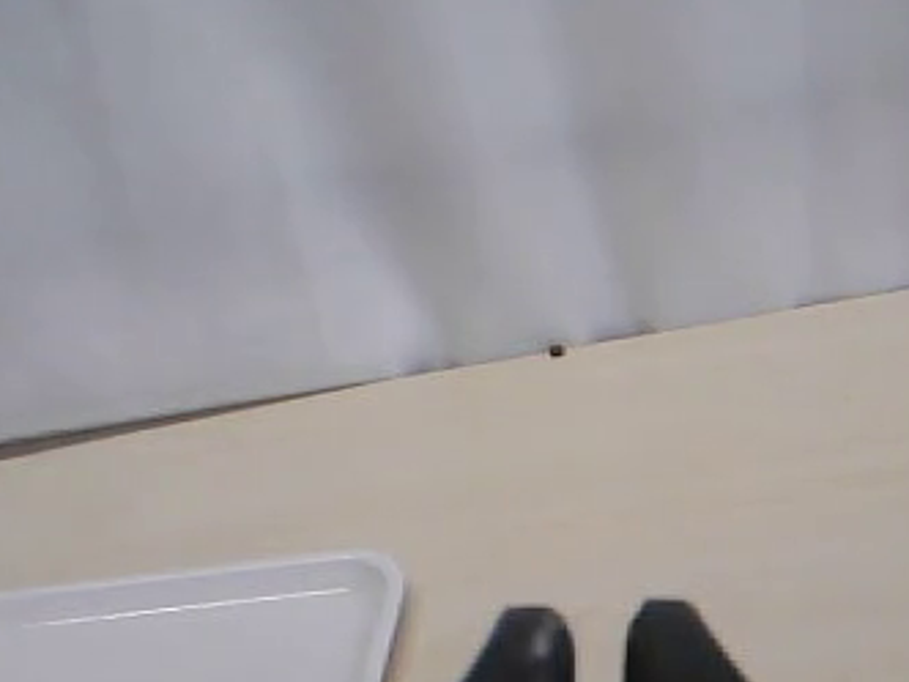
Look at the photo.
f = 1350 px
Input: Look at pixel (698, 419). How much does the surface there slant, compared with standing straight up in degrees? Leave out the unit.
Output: 90
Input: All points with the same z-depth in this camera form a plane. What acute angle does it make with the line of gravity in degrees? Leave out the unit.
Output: 23
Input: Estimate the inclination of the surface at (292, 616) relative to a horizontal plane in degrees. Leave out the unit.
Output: 1
